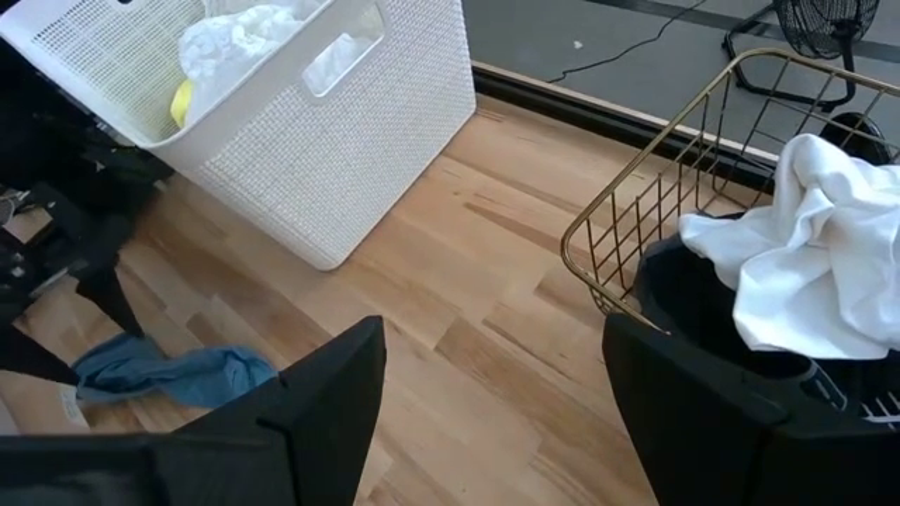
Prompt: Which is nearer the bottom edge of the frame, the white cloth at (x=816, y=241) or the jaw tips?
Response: the jaw tips

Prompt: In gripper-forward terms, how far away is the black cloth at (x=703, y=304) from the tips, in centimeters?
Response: approx. 18.6 centimeters

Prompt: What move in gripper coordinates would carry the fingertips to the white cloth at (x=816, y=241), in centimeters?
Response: right by 19.0 centimeters; down by 2.7 centimeters; forward by 14.4 centimeters

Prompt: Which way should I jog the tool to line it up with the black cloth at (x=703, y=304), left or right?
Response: right

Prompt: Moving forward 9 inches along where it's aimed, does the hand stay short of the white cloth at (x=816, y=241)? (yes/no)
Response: no

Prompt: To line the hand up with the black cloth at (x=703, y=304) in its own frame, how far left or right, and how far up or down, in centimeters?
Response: right by 15.9 centimeters; down by 8.8 centimeters

